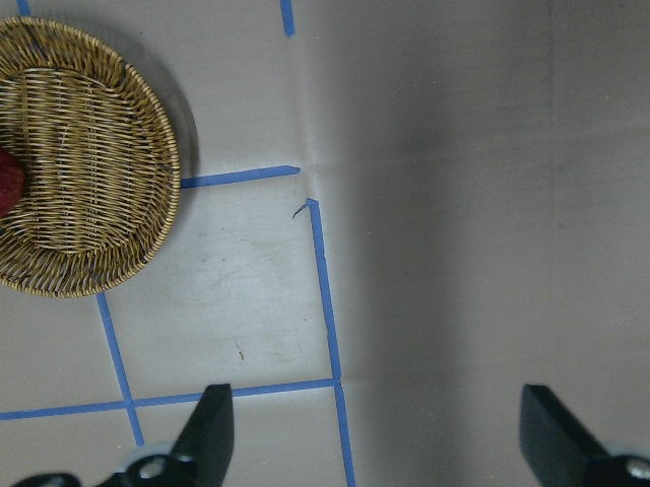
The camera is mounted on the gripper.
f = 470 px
By my estimate, point (523, 307) is 49.5 centimetres from the camera.
Given point (505, 146) and point (370, 441), the farther one from the lens is point (370, 441).
Looking through the camera, point (305, 224) is about 47.6 centimetres away.
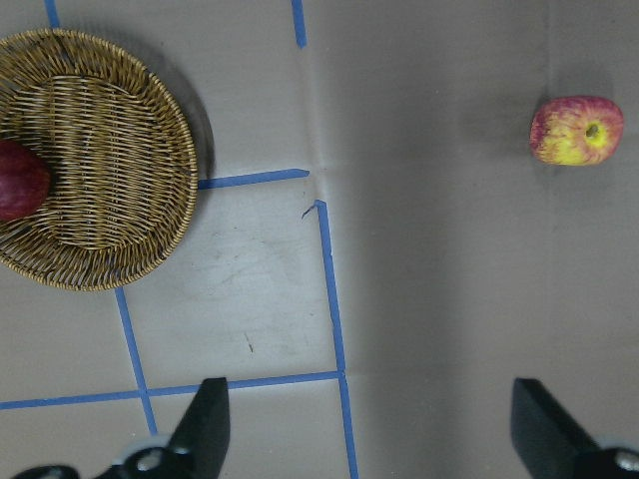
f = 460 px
By my estimate, point (503, 377) is 53.4 centimetres from the camera.
Looking through the camera, point (59, 288) is about 52.0 centimetres away.
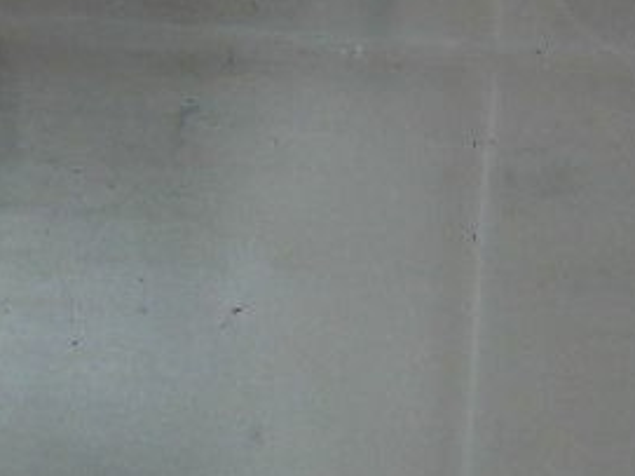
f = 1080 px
By my estimate, point (106, 146) is 45.2 centimetres from the camera.
Looking through the camera, point (287, 317) is about 45.3 centimetres away.
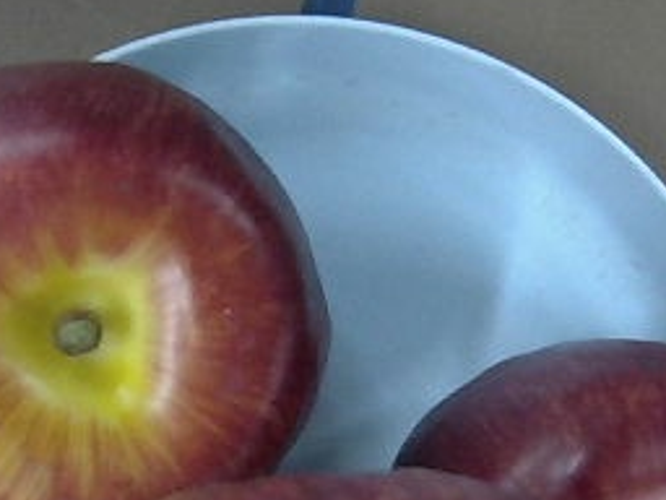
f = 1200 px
By my estimate, point (87, 3) is 23.6 centimetres from the camera.
Looking through the camera, point (120, 160) is about 16.7 centimetres away.
